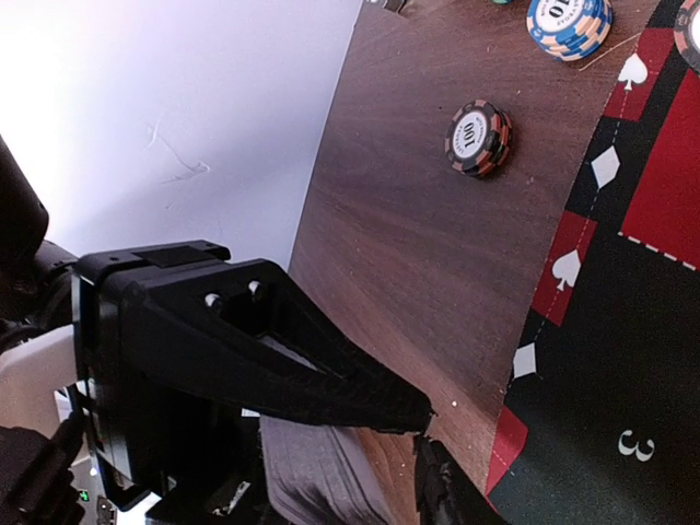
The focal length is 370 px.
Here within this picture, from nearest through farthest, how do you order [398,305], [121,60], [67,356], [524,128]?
[67,356]
[524,128]
[398,305]
[121,60]

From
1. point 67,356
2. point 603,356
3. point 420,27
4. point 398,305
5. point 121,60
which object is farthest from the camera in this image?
point 121,60

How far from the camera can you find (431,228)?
21.7cm

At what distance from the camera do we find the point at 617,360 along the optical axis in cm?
10.2

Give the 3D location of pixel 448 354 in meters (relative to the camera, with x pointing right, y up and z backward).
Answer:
(0.049, -0.050, -0.185)

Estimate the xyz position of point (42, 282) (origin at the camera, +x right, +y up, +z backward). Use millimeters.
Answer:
(-131, -10, -116)

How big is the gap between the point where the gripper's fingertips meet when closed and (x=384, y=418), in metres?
0.02

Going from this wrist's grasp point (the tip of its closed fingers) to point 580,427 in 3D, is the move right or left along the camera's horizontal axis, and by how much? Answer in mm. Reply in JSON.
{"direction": "right", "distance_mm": 80}

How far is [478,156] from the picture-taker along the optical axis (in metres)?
0.17

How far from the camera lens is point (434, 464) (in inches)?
3.02

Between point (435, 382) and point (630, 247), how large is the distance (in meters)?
0.12

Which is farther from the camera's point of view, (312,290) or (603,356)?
(312,290)

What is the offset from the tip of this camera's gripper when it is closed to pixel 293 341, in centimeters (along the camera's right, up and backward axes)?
(-2.2, 2.8, -2.6)

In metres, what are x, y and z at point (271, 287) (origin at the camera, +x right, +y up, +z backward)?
(-0.027, -0.009, -0.119)

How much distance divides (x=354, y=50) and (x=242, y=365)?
403 mm

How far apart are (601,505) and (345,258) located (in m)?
0.26

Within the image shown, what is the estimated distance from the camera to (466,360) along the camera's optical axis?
0.17m

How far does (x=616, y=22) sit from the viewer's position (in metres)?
0.11

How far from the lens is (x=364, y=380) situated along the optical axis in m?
0.10

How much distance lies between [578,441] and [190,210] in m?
0.50

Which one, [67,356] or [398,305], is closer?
[67,356]

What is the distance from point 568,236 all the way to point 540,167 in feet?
0.12

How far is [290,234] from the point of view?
52.0 centimetres

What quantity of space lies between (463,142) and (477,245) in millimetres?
55

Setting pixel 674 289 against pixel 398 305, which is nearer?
pixel 674 289

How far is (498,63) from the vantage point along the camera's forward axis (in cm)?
17.7

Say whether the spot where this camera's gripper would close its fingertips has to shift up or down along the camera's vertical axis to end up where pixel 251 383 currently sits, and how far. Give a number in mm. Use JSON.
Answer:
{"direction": "up", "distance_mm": 26}
